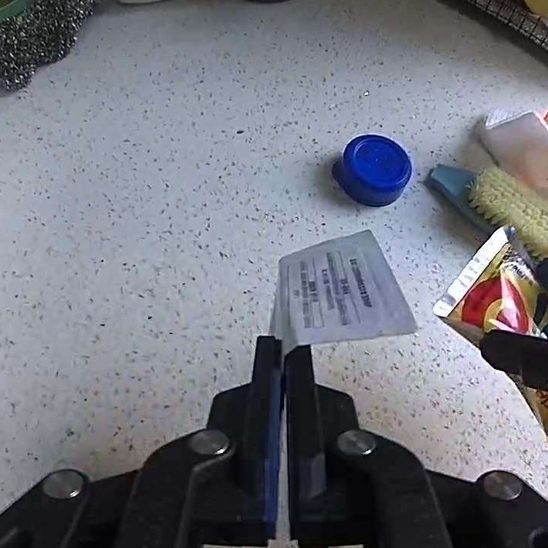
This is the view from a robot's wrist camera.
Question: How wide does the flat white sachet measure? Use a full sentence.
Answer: Edge to edge, the flat white sachet spans 1.3 inches.

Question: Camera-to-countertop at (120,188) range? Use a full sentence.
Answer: The picture puts the countertop at a depth of 10.9 inches.

